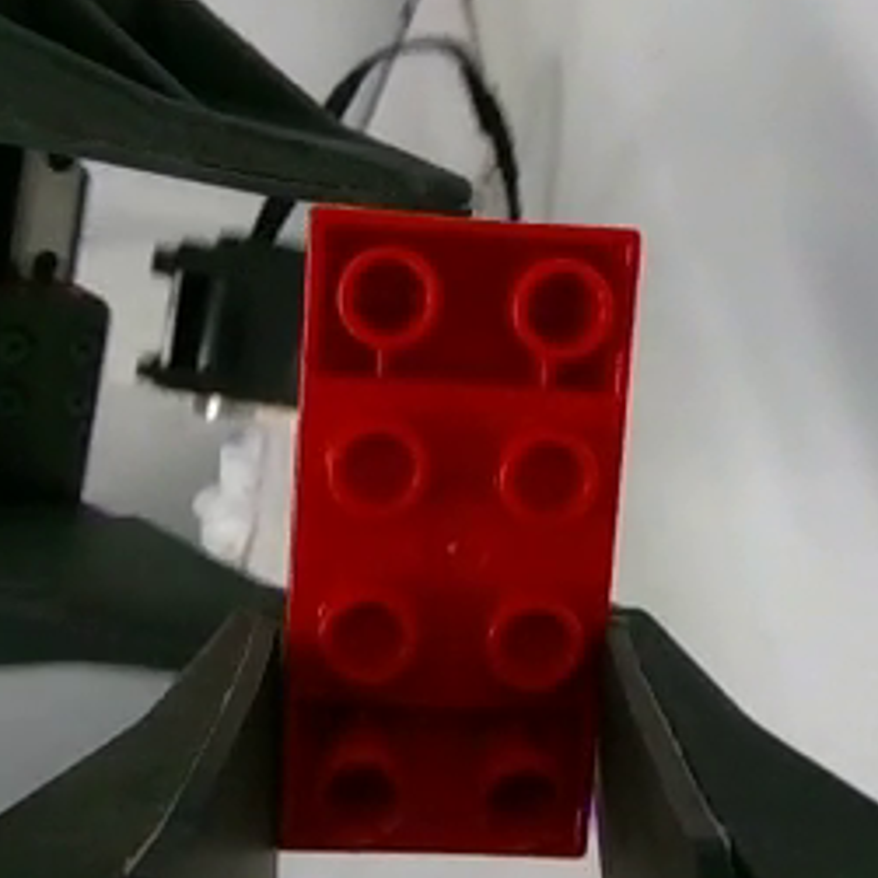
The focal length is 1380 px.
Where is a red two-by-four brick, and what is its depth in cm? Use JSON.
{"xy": [466, 526], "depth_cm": 13.3}
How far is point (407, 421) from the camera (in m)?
0.131
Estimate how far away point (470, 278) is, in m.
0.131
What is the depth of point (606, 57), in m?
0.606
